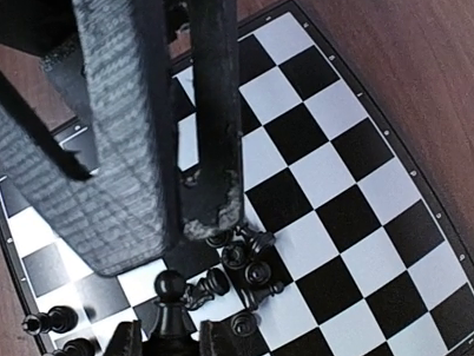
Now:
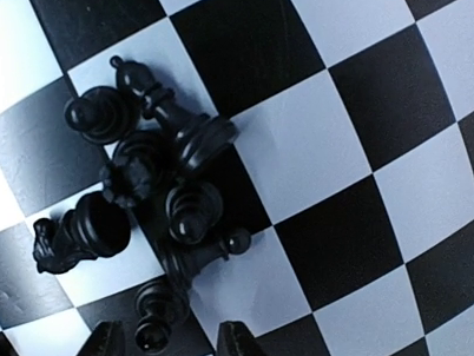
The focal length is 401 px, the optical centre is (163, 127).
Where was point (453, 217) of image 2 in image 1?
[388, 272]
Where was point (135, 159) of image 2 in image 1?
[235, 246]
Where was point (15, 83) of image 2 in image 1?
hidden
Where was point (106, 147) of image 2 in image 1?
[218, 249]
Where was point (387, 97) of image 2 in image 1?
[344, 218]
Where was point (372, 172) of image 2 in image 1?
[339, 254]
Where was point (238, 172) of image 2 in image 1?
[277, 258]
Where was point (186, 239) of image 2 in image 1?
[256, 279]
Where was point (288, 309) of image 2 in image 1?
[305, 324]
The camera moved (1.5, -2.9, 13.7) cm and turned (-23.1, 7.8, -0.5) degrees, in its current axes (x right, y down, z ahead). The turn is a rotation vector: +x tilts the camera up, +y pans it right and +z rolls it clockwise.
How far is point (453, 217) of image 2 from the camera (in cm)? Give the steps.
Match in image 1: (388, 272)
Lens distortion: too large to triangulate
Depth by eye ~ 9.7 cm
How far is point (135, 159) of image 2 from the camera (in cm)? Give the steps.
Match in image 1: (235, 246)
Lens distortion: too large to triangulate
Depth by eye ~ 8.1 cm
